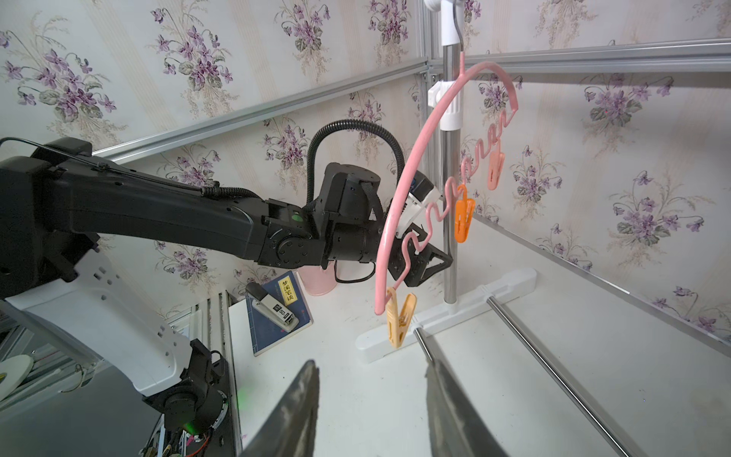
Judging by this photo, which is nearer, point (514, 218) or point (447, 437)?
point (447, 437)

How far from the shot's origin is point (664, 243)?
0.476m

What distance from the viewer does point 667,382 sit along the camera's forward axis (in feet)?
1.259

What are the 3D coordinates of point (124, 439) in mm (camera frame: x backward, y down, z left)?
(-453, 351, 432)

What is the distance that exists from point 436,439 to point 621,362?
0.530 m

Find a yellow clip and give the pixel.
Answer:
(398,320)

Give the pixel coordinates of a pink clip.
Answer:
(494,166)

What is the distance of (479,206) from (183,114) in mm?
798

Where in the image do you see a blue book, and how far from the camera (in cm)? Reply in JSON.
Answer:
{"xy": [266, 332], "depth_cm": 57.0}

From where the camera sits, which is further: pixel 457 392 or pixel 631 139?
pixel 631 139

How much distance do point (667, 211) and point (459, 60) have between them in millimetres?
501

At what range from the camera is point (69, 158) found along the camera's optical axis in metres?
0.213

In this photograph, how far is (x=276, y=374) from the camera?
0.501 metres

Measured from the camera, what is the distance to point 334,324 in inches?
22.25

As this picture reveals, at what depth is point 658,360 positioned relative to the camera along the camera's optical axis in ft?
1.337

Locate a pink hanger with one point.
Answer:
[399, 190]

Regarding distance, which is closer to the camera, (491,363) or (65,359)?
(491,363)

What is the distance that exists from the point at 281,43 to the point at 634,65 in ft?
2.076

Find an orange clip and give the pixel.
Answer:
(462, 217)

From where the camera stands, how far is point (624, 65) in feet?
1.283

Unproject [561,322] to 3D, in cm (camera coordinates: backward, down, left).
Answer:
(-48.3, 16.8, -36.4)

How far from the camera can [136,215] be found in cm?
23.7

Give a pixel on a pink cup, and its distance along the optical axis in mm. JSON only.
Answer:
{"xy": [316, 283], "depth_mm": 618}
